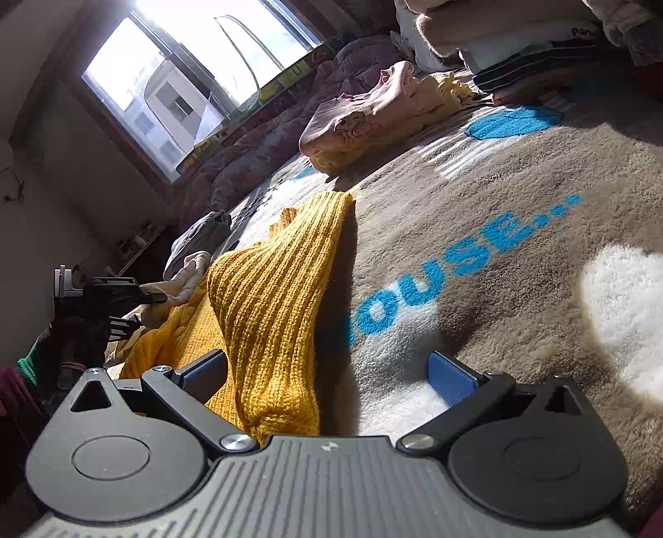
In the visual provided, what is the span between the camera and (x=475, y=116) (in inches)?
12.03

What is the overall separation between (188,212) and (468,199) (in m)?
1.76

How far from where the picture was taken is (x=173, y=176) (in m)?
1.77

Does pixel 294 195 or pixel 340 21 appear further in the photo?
pixel 340 21

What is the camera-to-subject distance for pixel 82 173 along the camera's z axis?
1.66 m

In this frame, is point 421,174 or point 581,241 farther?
point 421,174

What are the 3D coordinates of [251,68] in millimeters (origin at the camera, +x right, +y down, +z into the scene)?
(-431, -1162, 1359)

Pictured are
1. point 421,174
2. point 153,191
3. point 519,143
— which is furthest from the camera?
point 153,191

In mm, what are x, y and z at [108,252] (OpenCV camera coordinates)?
(-1680, -213, 1893)

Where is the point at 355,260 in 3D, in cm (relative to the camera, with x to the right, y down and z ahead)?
(1.9, -1.6, 23.4)

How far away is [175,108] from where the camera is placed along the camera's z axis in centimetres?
155.9

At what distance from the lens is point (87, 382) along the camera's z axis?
0.219ft

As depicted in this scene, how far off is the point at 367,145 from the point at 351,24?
146.3cm

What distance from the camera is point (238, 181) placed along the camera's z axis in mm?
1415

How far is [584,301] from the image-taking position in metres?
0.09

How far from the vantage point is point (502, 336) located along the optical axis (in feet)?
0.36

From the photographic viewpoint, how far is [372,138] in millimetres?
411

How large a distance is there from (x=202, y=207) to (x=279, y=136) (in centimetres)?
57.4

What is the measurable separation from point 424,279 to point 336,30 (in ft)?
5.87

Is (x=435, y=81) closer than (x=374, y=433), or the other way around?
(x=374, y=433)

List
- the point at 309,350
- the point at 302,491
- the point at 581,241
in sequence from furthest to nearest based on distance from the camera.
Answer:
the point at 309,350 → the point at 581,241 → the point at 302,491

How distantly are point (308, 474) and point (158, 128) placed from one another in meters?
2.21

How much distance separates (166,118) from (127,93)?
1.314ft
